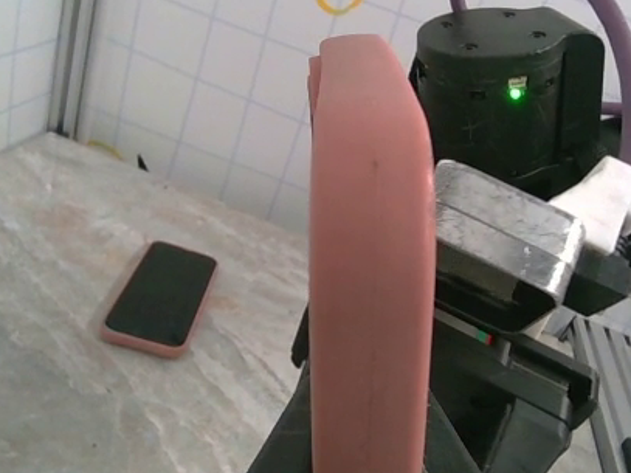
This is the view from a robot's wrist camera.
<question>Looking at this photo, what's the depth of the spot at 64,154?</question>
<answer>0.741m</answer>
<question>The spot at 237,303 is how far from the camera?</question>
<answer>0.615m</answer>
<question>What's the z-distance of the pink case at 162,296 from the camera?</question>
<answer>0.570m</answer>
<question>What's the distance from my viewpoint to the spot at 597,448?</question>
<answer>0.605m</answer>
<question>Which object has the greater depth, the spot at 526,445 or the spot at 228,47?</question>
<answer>the spot at 228,47</answer>
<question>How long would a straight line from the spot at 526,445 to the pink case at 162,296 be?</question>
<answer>0.441m</answer>
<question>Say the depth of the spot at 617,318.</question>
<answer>0.804m</answer>
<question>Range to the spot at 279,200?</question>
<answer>0.824m</answer>
